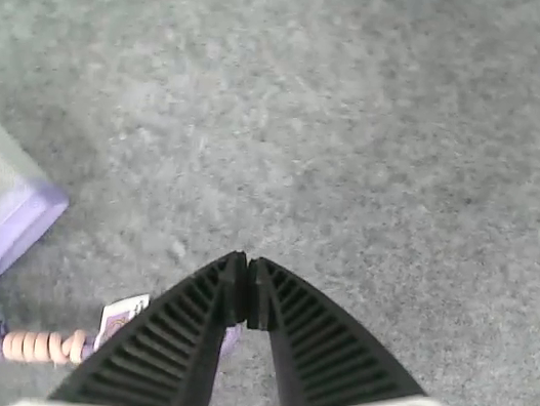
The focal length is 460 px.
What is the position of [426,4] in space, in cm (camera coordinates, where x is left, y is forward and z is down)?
(-7.9, 23.0, -10.0)

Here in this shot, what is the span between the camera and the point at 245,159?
25.1 centimetres

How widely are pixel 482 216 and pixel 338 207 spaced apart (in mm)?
79

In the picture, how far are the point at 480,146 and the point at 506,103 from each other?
2.6 centimetres

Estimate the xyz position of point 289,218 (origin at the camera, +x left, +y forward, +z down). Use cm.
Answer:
(-1.1, 25.7, 0.9)

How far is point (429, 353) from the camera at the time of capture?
10.68 inches

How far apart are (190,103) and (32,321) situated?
0.519 ft

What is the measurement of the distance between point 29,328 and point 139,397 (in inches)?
9.30

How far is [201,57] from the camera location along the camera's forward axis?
0.241 m

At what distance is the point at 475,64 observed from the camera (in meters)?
0.235

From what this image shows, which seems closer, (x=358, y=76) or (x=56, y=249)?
(x=358, y=76)

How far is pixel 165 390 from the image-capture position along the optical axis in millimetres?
80

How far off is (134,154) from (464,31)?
18.4 cm

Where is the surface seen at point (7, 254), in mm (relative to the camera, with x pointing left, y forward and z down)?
(136, 246, 27)

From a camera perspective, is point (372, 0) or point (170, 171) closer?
point (372, 0)

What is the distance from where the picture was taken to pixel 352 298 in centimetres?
26.6

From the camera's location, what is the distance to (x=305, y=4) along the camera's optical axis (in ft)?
0.763

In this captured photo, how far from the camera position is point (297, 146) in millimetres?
248

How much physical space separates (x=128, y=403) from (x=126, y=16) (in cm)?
21.2

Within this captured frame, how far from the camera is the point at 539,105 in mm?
238
